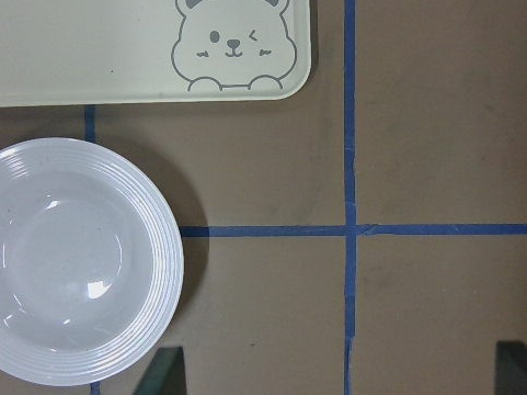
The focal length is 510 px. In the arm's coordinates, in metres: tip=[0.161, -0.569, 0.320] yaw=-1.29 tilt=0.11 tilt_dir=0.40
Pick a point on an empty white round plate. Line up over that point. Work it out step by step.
Empty white round plate: at (61, 275)
Spot straight below the gripper: (318, 237)
Gap right in the image ~ -0.243 m
Gap up in the image ~ -0.032 m
Image right, in the arm's axes = (cos(yaw), sin(yaw)) = (cos(-1.29), sin(-1.29)) = (0.277, -0.961)
Image up, in the arm's axes = (-sin(yaw), cos(yaw)) = (0.961, 0.277)
Move = gap right * image right + gap up * image up = -0.243 * (0.277, -0.961) + (-0.032) * (0.961, 0.277) = (-0.098, 0.225) m
New position = tip + move = (0.161, -0.569) + (-0.098, 0.225) = (0.063, -0.344) m
Distance to move = sqrt((-0.098)**2 + 0.225**2) = 0.245 m
Lined up already (within 0.02 m)? 0.245 >= 0.02, so no
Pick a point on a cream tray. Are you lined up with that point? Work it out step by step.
Cream tray: at (79, 18)
Spot straight below the gripper: (318, 237)
Gap right in the image ~ -0.220 m
Gap up in the image ~ 0.209 m
Image right, in the arm's axes = (cos(yaw), sin(yaw)) = (cos(-1.29), sin(-1.29)) = (0.277, -0.961)
Image up, in the arm's axes = (-sin(yaw), cos(yaw)) = (0.961, 0.277)
Move = gap right * image right + gap up * image up = -0.220 * (0.277, -0.961) + 0.209 * (0.961, 0.277) = (0.140, 0.269) m
New position = tip + move = (0.161, -0.569) + (0.140, 0.269) = (0.301, -0.300) m
Distance to move = sqrt(0.140**2 + 0.269**2) = 0.303 m
Lined up (within 0.02 m)? 0.303 >= 0.02, so no
